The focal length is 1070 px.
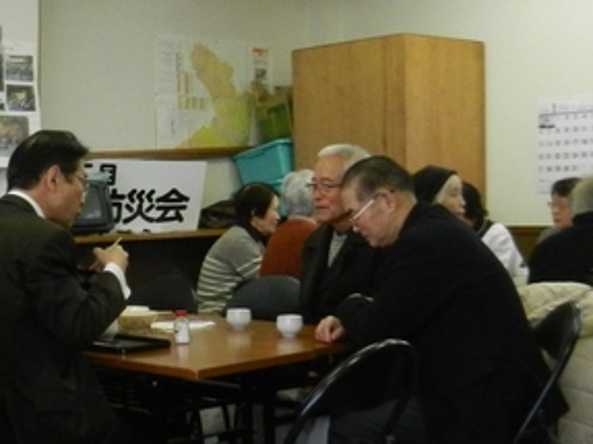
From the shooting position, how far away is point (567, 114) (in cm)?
613

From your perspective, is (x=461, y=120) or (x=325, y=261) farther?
(x=461, y=120)

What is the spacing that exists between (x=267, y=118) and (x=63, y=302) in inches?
172

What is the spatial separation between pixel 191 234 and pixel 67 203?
3276 mm

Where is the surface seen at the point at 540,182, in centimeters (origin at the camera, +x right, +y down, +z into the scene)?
(140, -23, 628)

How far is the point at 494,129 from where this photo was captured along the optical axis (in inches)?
256

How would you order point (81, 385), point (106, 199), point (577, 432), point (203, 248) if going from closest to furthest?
point (81, 385)
point (577, 432)
point (106, 199)
point (203, 248)

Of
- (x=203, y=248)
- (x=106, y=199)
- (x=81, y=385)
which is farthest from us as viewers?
(x=203, y=248)

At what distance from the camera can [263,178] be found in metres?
6.74

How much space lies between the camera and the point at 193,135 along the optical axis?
659cm

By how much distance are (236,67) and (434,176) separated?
2780 mm

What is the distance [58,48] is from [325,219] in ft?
8.47

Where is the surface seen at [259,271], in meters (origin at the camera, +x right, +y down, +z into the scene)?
(-0.16, 0.21, 4.46)

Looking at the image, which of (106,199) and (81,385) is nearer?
(81,385)

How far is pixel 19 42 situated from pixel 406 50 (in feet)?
7.09

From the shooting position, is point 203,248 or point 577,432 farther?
point 203,248

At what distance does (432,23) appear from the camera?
6713 millimetres

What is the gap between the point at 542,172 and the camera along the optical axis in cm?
625

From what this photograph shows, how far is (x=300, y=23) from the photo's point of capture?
7290 millimetres

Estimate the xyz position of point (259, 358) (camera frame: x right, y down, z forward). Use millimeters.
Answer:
(-99, 358, 2818)

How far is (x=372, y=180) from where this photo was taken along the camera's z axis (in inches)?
126

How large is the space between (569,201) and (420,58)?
161 centimetres

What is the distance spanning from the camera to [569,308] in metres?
3.04
